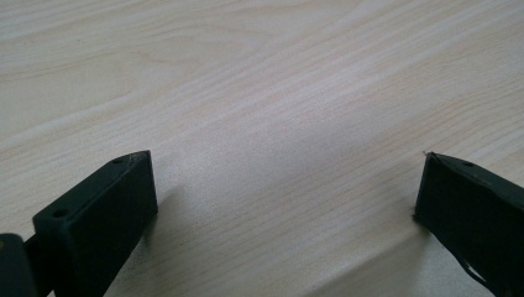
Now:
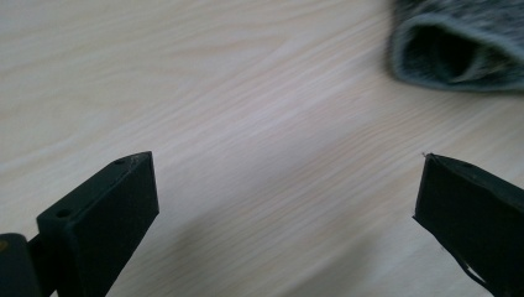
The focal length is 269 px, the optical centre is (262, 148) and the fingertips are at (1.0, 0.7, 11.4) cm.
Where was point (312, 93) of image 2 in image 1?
[396, 58]
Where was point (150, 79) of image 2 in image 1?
[213, 37]
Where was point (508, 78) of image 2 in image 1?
out of view
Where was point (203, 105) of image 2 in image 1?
[271, 67]
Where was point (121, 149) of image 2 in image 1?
[184, 108]
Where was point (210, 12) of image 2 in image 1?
out of view
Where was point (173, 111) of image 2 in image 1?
[239, 72]
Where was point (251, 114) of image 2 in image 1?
[326, 78]
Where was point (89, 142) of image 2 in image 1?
[150, 100]
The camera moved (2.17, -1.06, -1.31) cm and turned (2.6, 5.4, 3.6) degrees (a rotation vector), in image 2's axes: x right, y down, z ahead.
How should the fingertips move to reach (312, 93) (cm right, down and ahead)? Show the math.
Same point in image 1: (396, 58)
Lens distortion: small
Without the rotation = (396, 58) rotated by (-2.6, -5.4, -3.6) degrees = (359, 68)
Shift in x = 359 - 312 = 47 px
Pixels from centre = 359 - 262 = 97 px
Depth = (focal length × move right - pixels from centre × move ahead) / shift = (269 × 2.17 - 97 × (-1.31)) / 47 = (583.73 - (-127.07)) / 47 = 710.8 / 47 = 15.1 cm
Right of the camera = (x - centre x) × depth / focal length = (312 - 262) × 15.1 / 269 = 2.8 cm
Down from the camera = (y - centre y) × depth / focal length = (93 - 148) × 15.1 / 269 = -3.1 cm
From the fingertips = (right, down, depth) - fingertips = (2.8, -3.1, 15.1) - (1.0, 0.7, 11.4) = (1.8, -3.8, 3.7) cm
Between the fingers? no
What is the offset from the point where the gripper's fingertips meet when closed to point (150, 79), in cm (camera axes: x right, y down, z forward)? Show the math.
Same point in image 1: (213, 37)
Lens distortion: small
Without the rotation = (213, 37) rotated by (-2.6, -5.4, -3.6) degrees = (181, 53)
Shift in x = 181 - 150 = 31 px
Pixels from centre = 181 - 262 = -81 px
Depth = (focal length × move right - pixels from centre × move ahead) / shift = (269 × 2.17 - (-81) × (-1.31)) / 31 = (583.73 - 106.11) / 31 = 477.62 / 31 = 15.4 cm
Right of the camera = (x - centre x) × depth / focal length = (150 - 262) × 15.4 / 269 = -6.4 cm
Down from the camera = (y - centre y) × depth / focal length = (79 - 148) × 15.4 / 269 = -4.0 cm
From the fingertips = (right, down, depth) - fingertips = (-6.4, -4.0, 15.4) - (1.0, 0.7, 11.4) = (-7.4, -4.7, 4.0) cm
Between the fingers? no
